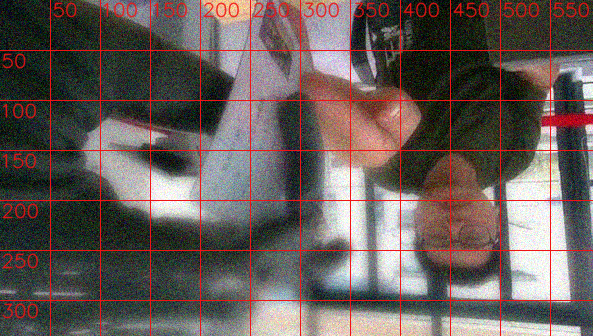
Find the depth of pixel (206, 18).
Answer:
Roughly 1.33 m.
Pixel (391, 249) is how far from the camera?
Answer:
Roughly 2.94 m.
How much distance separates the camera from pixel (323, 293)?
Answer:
Roughly 3.08 m.
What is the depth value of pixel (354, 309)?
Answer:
Roughly 2.96 m.
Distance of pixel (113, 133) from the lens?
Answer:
Roughly 2.83 m.
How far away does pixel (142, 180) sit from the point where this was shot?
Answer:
Roughly 2.63 m.
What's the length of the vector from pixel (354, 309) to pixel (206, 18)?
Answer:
Roughly 2.79 m.
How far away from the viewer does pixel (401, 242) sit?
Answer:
Roughly 2.91 m.
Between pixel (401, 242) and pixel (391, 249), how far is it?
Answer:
Roughly 0.11 m.
